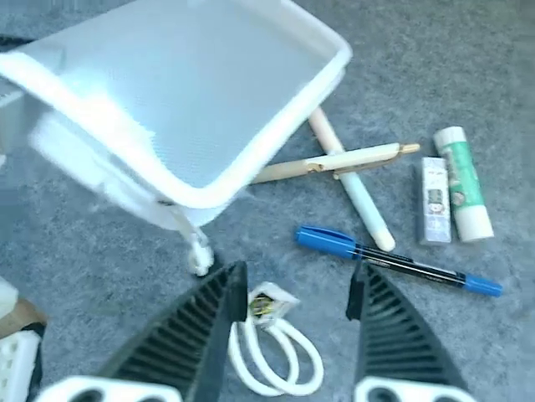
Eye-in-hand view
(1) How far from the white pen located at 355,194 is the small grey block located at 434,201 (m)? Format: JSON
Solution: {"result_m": 0.052}
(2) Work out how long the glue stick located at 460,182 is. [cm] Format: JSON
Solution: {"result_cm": 8.2}
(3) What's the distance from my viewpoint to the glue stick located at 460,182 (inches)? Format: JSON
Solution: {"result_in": 10.2}
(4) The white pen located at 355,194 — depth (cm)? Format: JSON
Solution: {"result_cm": 26.5}
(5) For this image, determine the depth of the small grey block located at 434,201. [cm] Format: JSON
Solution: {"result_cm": 25.5}
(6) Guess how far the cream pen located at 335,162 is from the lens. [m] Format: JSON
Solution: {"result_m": 0.260}
